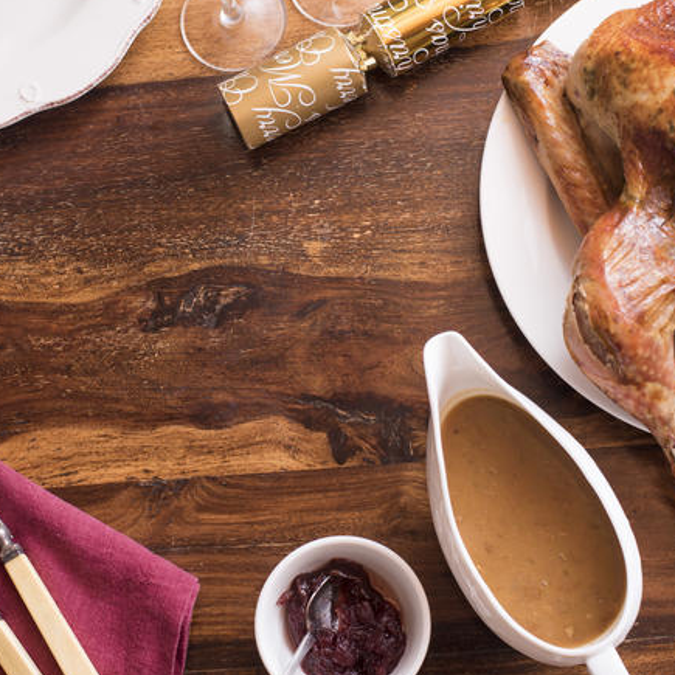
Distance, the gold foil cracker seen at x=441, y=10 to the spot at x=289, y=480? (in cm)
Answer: 31.3
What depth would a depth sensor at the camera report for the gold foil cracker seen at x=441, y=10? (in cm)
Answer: 83.7
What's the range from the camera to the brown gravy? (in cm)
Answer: 74.2
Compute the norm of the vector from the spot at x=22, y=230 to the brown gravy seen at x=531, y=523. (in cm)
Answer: 37.8
